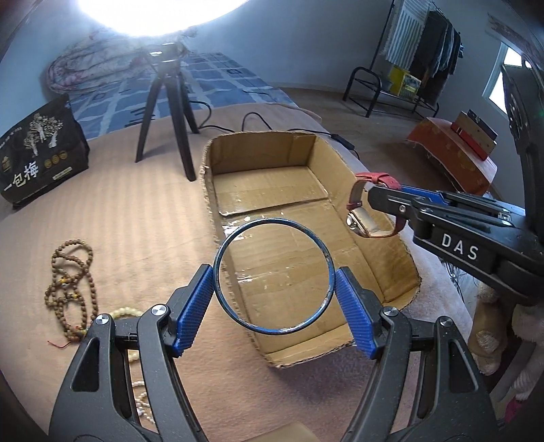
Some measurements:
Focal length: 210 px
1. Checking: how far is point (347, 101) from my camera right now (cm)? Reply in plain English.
That's 163.2 centimeters.
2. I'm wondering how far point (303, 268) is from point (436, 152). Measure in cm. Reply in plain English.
It's about 148.2 centimeters.
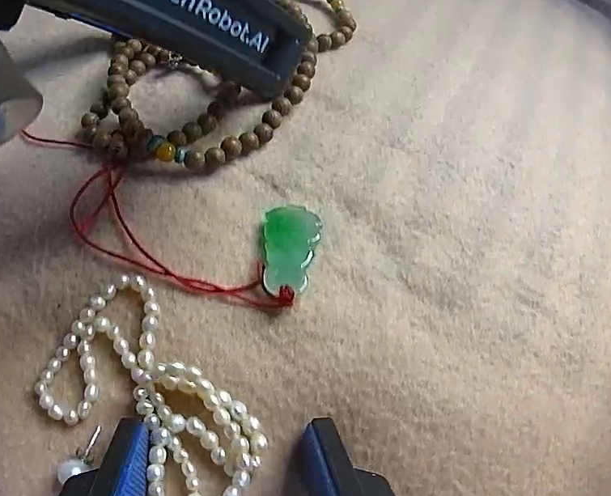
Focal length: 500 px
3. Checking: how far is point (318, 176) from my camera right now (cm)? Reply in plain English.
That's 16.0 centimeters.
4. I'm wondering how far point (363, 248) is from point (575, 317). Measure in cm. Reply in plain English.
It's about 7.3 centimeters.
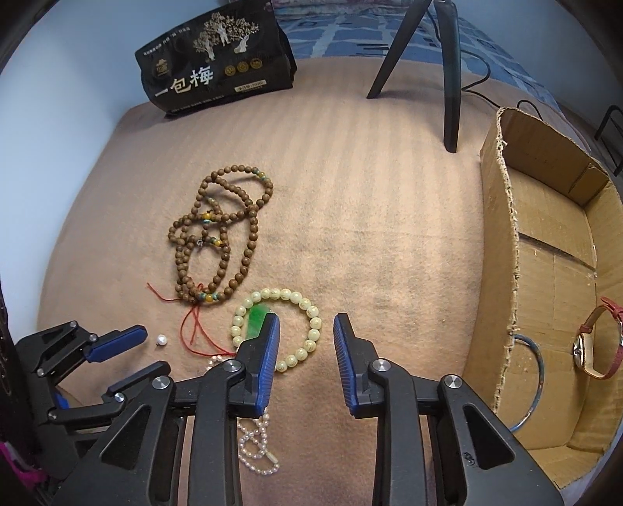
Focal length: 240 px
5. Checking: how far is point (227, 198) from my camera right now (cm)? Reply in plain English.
That's 20.8 centimeters.
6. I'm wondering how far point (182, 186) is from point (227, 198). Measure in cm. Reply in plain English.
It's about 7.5 centimeters.
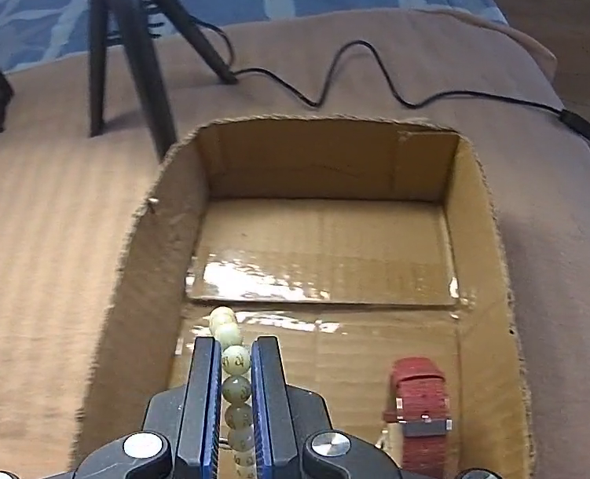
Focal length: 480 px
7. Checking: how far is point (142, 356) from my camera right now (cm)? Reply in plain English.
That's 22.7 centimeters.
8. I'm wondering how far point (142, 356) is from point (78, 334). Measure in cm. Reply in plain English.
It's about 7.3 centimeters.
